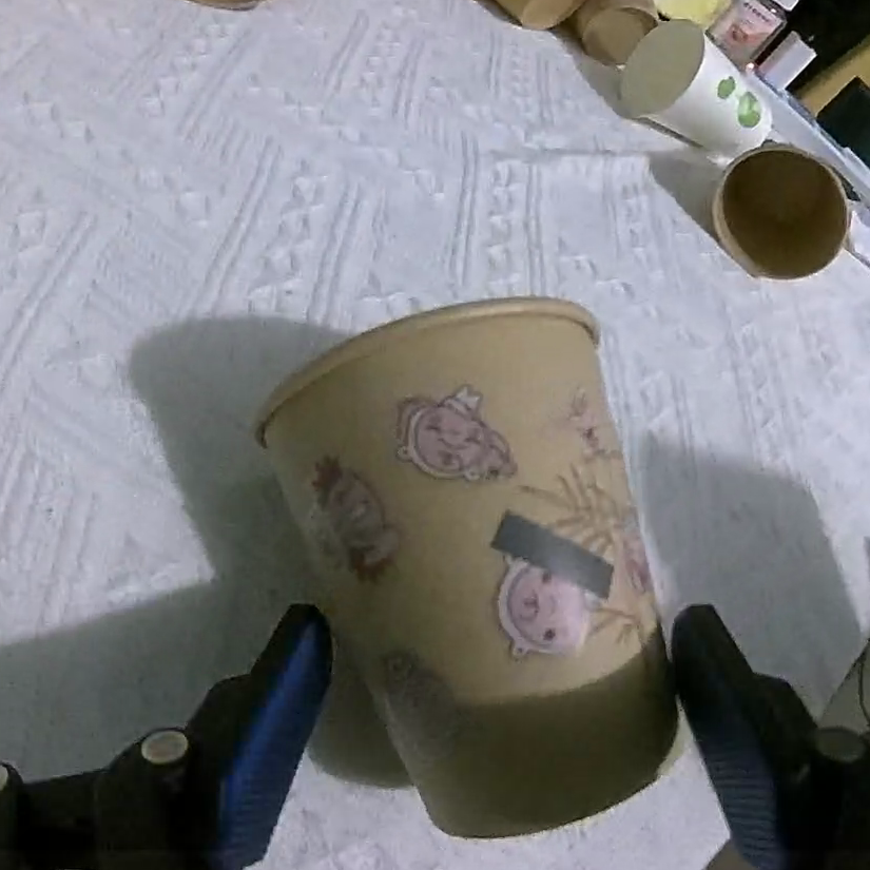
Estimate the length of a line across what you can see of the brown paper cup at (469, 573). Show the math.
Real size ≈ 5.5 cm
Edges: (323, 606), (640, 536)
Apparent size = √((640 - 323)² + (606 - 536)²) = 325 px
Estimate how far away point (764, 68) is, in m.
0.505
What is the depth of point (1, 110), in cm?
14.6
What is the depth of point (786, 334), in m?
0.313
